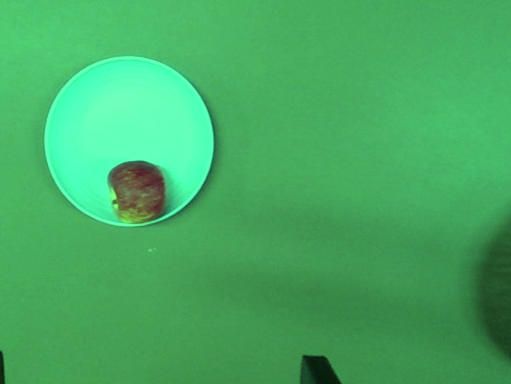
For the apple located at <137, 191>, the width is 65 mm.
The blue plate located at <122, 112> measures 203 mm across.
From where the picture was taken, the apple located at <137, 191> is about 553 mm away.
